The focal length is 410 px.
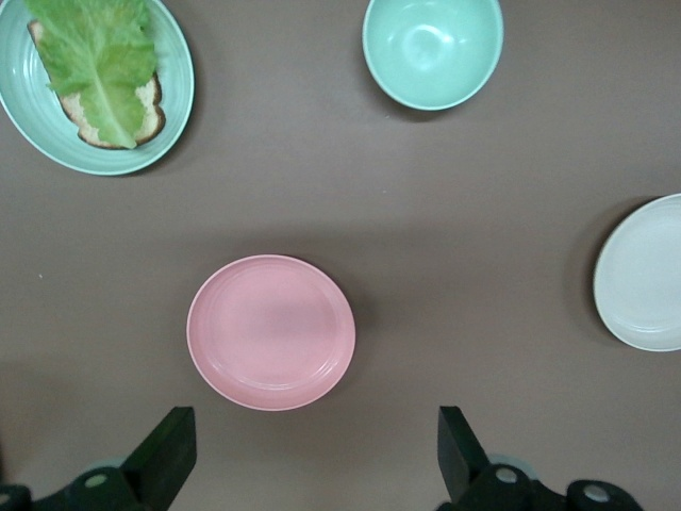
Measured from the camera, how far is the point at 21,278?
19.09 inches

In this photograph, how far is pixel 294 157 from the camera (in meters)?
0.465

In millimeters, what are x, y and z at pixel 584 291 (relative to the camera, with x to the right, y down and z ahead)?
(302, 39, 513)

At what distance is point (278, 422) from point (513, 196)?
1.344 feet

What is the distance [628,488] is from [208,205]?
69.0 centimetres

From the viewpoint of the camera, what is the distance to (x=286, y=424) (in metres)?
0.542

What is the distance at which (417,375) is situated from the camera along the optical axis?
0.532 metres

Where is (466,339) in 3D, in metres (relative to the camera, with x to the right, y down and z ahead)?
(0.156, 0.100, 0.522)

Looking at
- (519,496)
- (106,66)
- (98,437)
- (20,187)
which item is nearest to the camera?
(519,496)

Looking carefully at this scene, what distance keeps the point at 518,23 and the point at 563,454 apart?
55.0 centimetres

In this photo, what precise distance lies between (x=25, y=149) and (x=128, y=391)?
1.011 ft

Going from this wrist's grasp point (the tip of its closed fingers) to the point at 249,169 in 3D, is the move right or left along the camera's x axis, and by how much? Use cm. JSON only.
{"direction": "left", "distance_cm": 9.6}

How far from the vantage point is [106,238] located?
1.569 ft

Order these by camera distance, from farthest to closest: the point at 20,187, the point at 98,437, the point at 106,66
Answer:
the point at 98,437, the point at 20,187, the point at 106,66

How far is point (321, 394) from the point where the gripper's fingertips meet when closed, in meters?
0.358

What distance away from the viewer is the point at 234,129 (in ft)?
1.496

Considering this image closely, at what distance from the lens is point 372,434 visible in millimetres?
549

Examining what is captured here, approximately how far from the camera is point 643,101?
46.4 centimetres

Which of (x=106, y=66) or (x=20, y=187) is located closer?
(x=106, y=66)

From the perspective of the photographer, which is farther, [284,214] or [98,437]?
[98,437]

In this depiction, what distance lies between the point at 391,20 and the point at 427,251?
252mm

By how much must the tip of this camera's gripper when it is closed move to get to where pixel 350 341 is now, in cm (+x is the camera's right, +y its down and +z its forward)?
(1.8, 3.5, 32.9)

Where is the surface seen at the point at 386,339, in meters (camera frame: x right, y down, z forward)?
(0.054, 0.099, 0.519)

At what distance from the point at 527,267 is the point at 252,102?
0.376 m

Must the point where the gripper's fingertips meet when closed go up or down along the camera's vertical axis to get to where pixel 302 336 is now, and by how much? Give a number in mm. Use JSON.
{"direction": "down", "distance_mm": 33}

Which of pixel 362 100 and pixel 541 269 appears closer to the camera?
pixel 362 100

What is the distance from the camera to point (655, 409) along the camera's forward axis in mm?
556
